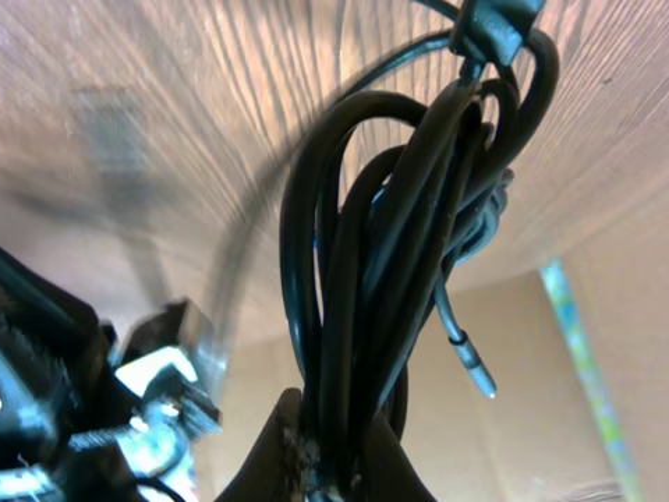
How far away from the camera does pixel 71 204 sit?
0.267 m

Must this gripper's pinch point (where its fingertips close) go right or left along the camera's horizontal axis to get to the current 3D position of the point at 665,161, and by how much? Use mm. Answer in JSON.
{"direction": "right", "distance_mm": 335}

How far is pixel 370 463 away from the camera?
0.208ft

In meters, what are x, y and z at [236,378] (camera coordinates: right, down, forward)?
(-0.209, 0.271, 0.960)

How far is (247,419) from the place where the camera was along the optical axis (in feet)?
3.077

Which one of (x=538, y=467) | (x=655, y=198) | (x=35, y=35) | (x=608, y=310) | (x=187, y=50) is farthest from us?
(x=538, y=467)

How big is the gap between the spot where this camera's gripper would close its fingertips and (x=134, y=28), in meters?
0.150

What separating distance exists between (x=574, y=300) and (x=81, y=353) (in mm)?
869

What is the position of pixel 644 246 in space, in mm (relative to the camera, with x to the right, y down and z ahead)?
(428, -7, 618)

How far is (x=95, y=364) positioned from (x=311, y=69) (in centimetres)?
18.8

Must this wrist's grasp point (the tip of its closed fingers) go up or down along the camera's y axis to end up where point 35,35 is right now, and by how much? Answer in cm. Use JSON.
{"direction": "up", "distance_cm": 10.8}

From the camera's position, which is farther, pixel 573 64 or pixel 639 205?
pixel 639 205

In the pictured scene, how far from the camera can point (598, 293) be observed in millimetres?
772

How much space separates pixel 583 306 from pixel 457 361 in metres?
0.260

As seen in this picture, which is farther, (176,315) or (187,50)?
(176,315)

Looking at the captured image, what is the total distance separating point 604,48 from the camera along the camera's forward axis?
9.47 inches

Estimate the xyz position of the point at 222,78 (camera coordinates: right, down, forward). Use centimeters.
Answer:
(-4.9, -7.5, 19.7)

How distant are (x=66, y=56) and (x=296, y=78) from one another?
92mm

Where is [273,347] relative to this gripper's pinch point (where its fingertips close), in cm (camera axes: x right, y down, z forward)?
(-12.9, 17.3, 87.2)

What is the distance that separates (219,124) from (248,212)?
0.376ft

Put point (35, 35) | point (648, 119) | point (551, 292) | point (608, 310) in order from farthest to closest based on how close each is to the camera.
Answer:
point (551, 292) > point (608, 310) > point (648, 119) > point (35, 35)

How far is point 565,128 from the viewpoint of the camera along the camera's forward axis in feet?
1.069

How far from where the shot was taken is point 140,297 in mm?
477

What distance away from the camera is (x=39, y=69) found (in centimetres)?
16.9

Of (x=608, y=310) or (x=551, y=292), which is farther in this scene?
(x=551, y=292)

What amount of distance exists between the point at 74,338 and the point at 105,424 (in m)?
0.048

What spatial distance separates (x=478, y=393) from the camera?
2.958ft
